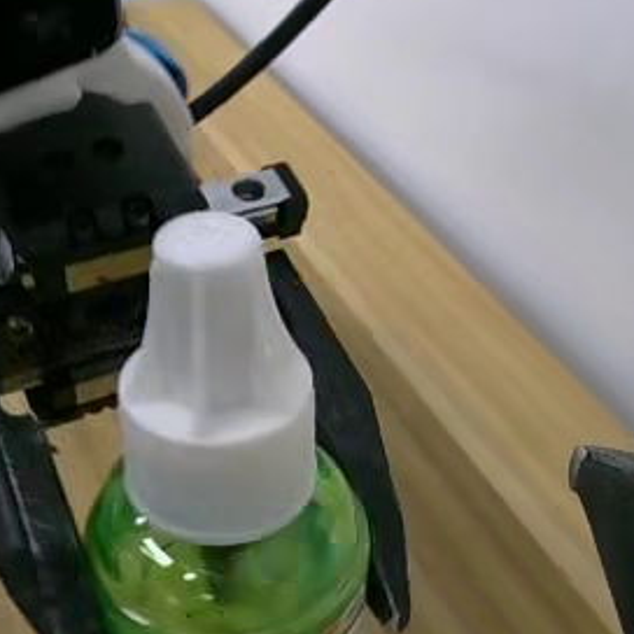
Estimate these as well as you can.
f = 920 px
(1) Can you tell how far the white cap is from the camera?
1) 10 centimeters 2) 30 centimeters 3) 15 centimeters 4) 21 centimeters
Solution: 1) 10 centimeters
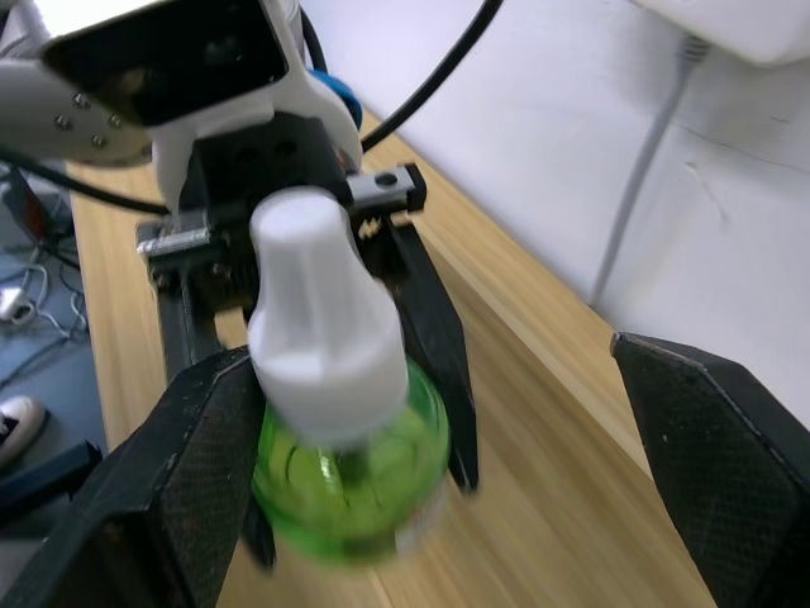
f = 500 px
(2) Can you tell how far the white cap is from the camera?
1) 4 centimeters 2) 15 centimeters 3) 8 centimeters 4) 29 centimeters
Solution: 3) 8 centimeters
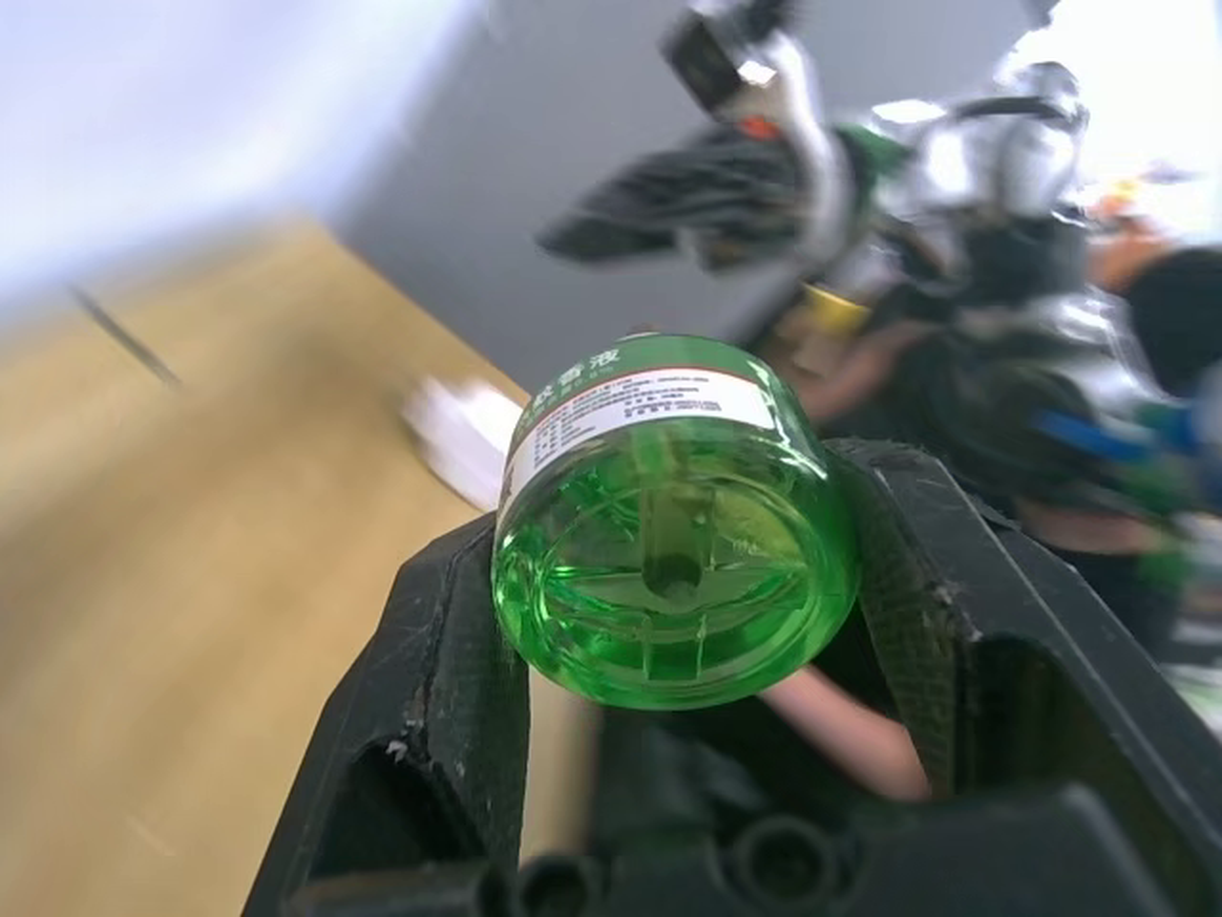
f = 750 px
(3) Can you tell how far the green liquid bottle is from the camera?
1) 9 centimeters 2) 16 centimeters
Solution: 1) 9 centimeters
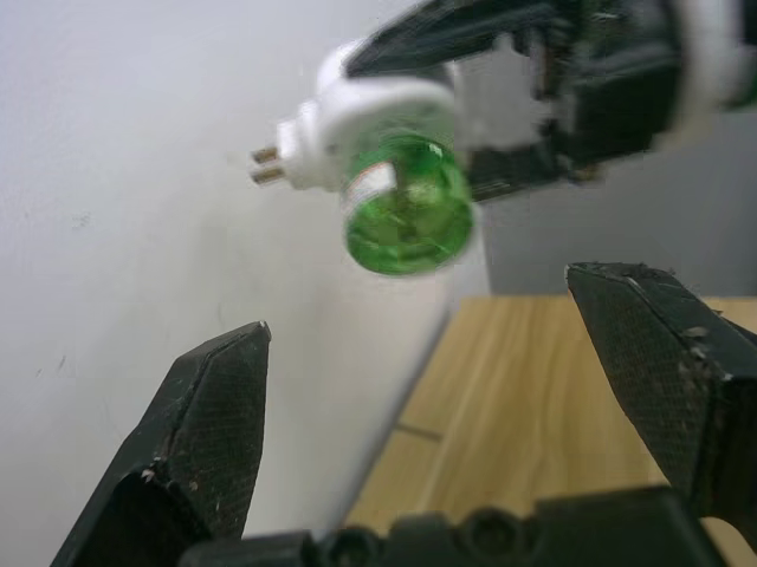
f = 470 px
(4) Can you tell how far the green liquid bottle is from the camera?
1) 10 centimeters 2) 6 centimeters 3) 24 centimeters 4) 15 centimeters
Solution: 4) 15 centimeters
